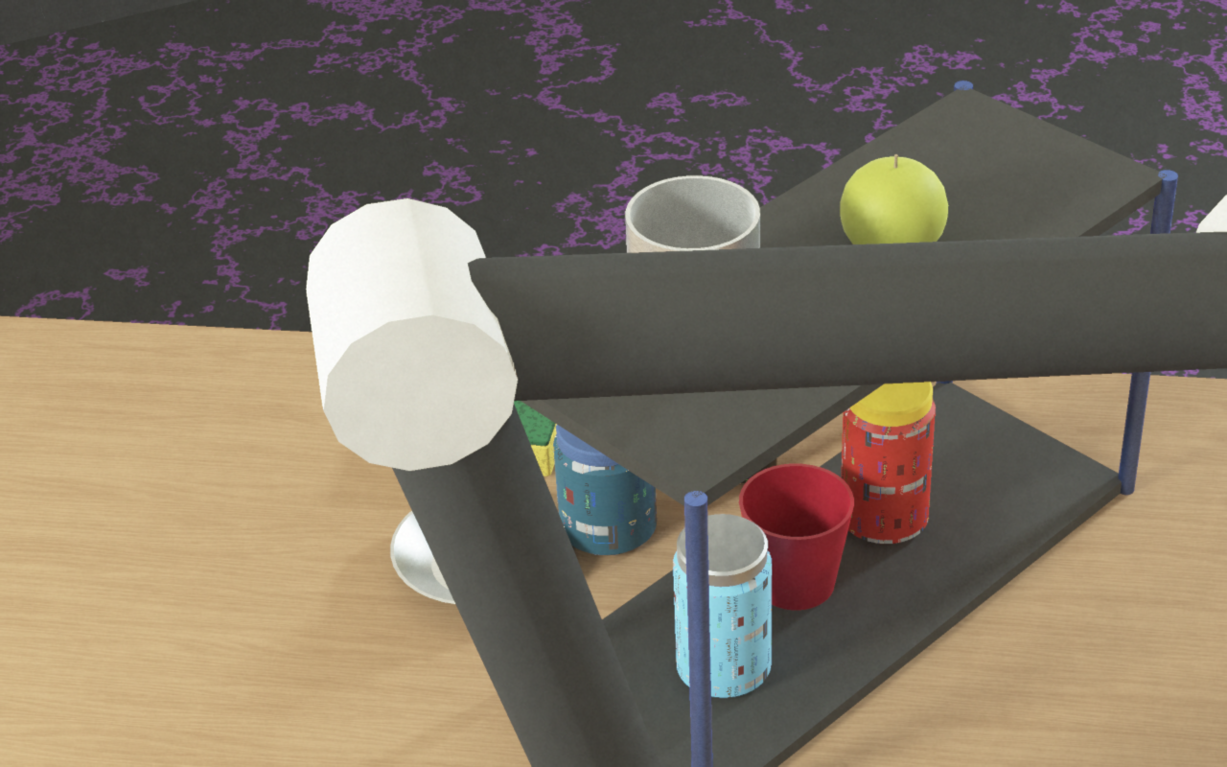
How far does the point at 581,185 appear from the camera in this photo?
12.109 ft

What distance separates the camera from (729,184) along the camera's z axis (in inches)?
59.82

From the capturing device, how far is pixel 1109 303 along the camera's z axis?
112.3 cm

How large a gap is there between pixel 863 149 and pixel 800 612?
1.205ft

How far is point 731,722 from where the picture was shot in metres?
1.656

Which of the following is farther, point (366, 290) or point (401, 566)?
point (401, 566)

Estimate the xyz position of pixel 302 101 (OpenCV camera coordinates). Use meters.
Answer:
(-0.556, -0.505, 3.944)

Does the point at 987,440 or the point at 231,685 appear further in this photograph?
the point at 987,440

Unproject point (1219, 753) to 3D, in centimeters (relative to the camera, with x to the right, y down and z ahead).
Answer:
(44.8, 27.3, 162.9)

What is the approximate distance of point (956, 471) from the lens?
187.0cm

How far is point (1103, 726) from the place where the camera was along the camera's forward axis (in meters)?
1.655

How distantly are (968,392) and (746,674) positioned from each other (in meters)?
0.421

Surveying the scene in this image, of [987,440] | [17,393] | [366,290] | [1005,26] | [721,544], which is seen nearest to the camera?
[366,290]

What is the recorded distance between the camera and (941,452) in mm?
1891

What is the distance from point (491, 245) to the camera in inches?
140.24

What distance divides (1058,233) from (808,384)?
54.7 centimetres

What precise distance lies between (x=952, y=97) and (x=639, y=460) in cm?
50.7
